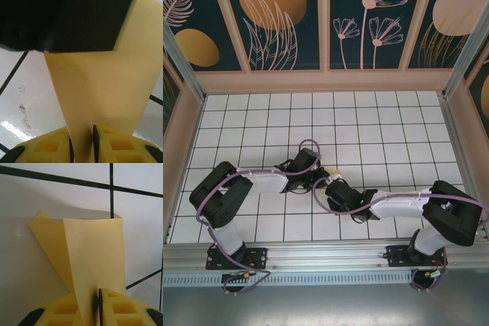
Question: What lateral offset separates the folded yellow sheet seen at <97, 251> from the gripper's fingertips?
Answer: right: 2 mm

Question: From the tips of the fingers, how far forward along the approach axis is the folded yellow sheet seen at <97, 251>?
A. 14 mm
B. 48 mm
C. 26 mm
D. 7 mm
Answer: C. 26 mm

Question: What vertical correction in the tool frame aligns the tool tip with the folded yellow sheet seen at <97, 251>?
A. down: 20 mm
B. up: 20 mm
Answer: B. up: 20 mm

